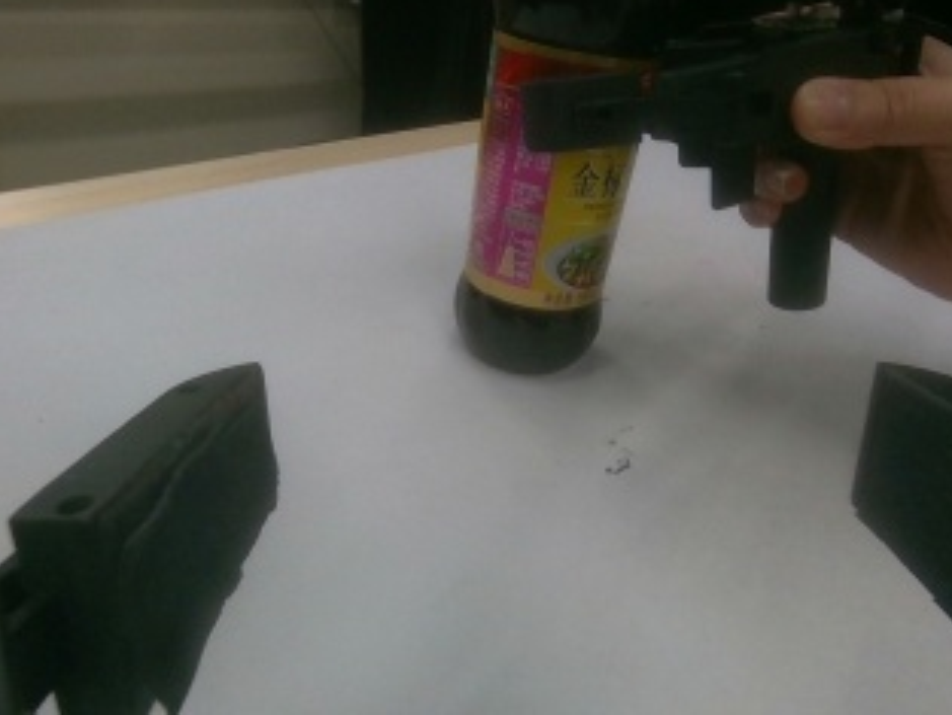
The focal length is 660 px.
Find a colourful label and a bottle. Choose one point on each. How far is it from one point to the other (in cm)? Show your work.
Colourful label: pixel (545, 193), depth ≈ 24.0 cm
Bottle: pixel (573, 28), depth ≈ 21.2 cm
Difference across the image ≈ 4.7 cm
Depth difference = 24.0 - 21.2 = 2.8 cm
Total distance = sqrt(difference across the image^2 + depth difference^2) = sqrt(4.7^2 + 2.8^2) = 5.5 cm
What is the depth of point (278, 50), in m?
1.61
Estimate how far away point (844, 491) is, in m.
0.25
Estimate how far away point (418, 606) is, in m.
0.19
